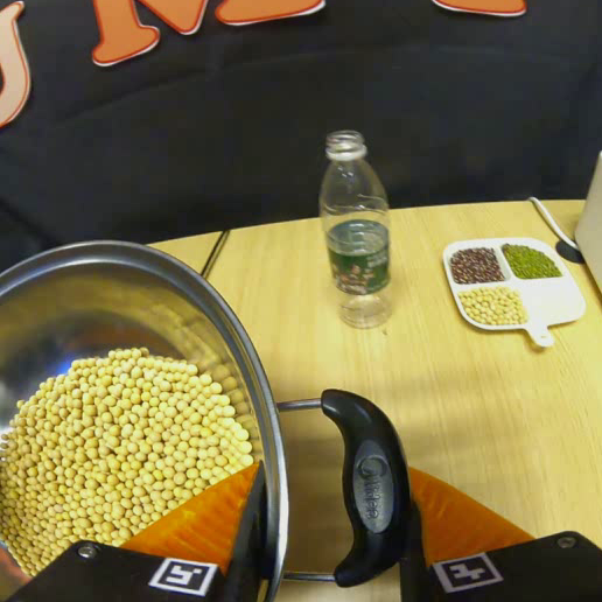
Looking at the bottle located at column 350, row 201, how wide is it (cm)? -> approximately 6.1 cm
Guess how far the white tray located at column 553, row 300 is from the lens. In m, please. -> approximately 0.389 m
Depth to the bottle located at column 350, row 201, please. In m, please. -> approximately 0.324 m
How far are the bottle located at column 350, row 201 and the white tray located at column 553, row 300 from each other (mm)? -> approximately 281 mm
